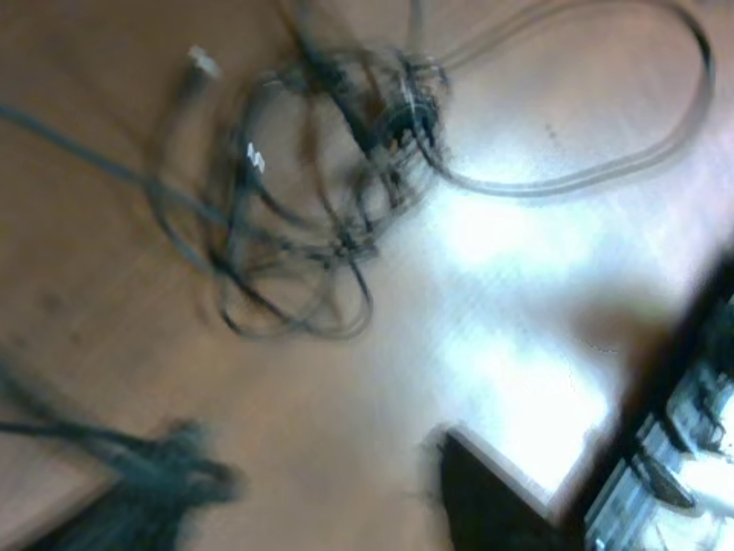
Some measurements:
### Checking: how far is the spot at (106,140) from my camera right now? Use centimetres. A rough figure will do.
about 23 centimeters

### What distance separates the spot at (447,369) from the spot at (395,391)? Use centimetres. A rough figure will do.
about 4 centimeters

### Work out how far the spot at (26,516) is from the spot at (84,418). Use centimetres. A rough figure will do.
about 5 centimeters

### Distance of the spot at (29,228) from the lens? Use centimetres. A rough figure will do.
about 21 centimeters

